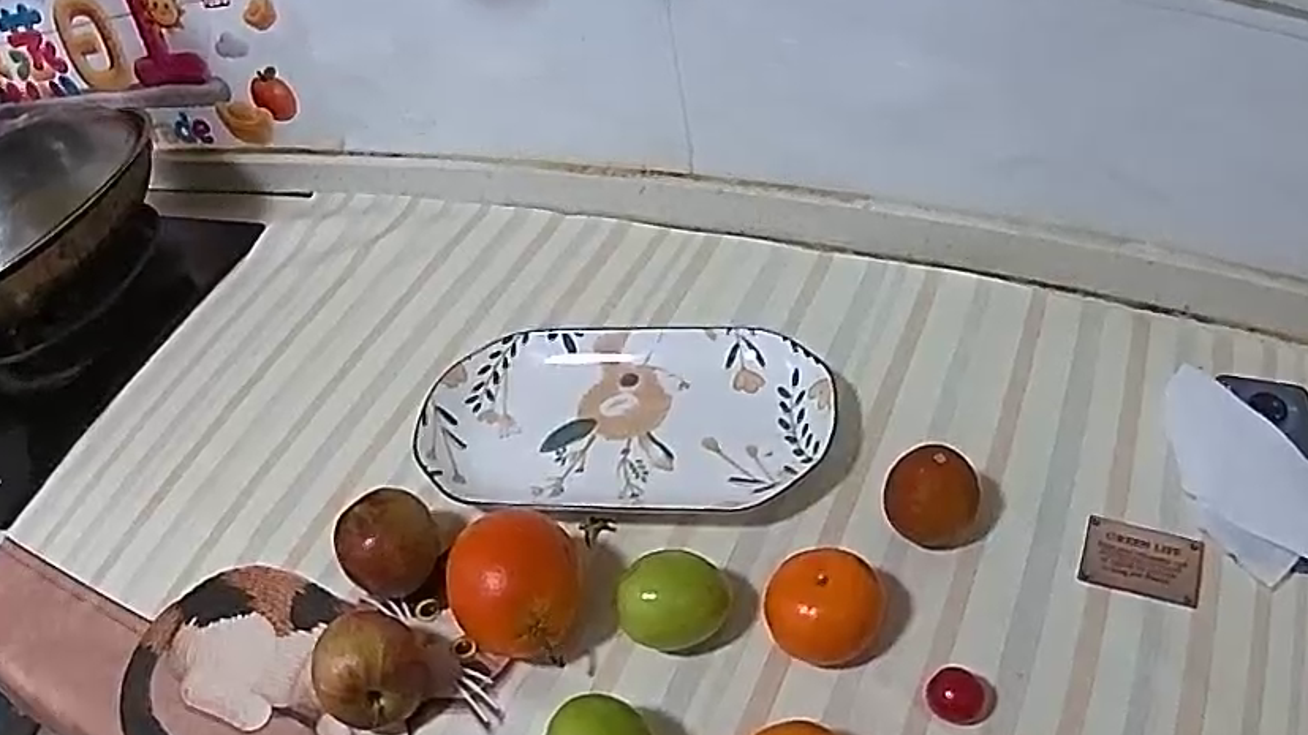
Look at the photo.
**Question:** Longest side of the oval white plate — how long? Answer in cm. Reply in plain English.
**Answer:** About 27.6 cm.

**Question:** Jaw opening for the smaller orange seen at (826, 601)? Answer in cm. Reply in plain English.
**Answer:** Looks like 6.1 cm.

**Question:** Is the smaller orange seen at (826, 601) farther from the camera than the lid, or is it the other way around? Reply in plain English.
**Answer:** The lid lies farther out.

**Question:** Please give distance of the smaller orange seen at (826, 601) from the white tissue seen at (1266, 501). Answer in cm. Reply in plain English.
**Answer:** Best guess: 27.2 cm.

